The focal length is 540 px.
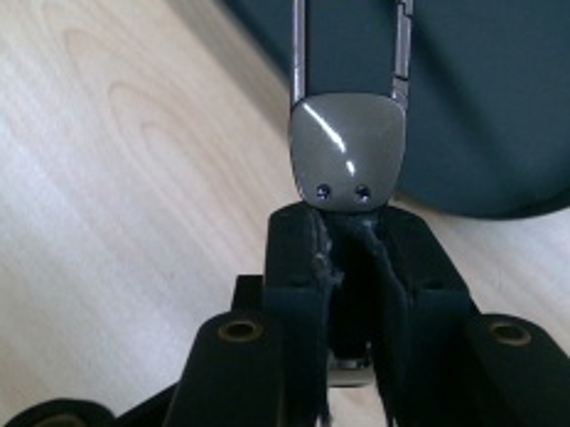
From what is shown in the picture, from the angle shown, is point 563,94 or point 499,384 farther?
point 563,94

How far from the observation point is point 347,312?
9.4cm

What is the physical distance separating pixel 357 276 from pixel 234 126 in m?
0.15

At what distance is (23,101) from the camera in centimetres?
23.1

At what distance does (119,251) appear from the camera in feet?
0.76

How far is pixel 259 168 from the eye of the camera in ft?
0.76

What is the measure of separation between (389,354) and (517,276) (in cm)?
17.1

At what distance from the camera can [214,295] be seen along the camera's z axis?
23.2 centimetres

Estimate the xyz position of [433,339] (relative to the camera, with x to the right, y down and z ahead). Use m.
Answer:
(0.022, 0.018, 0.076)

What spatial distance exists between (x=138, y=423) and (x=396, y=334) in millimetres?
38

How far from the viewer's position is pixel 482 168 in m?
0.23

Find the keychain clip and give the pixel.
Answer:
(352, 121)

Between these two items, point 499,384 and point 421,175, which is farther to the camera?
point 421,175

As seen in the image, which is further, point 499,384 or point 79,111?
point 79,111

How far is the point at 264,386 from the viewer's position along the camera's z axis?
6.2cm

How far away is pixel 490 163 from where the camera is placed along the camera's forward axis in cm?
22.7

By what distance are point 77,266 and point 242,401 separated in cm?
19.2

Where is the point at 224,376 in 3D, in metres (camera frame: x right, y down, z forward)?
(-0.007, 0.020, 0.064)
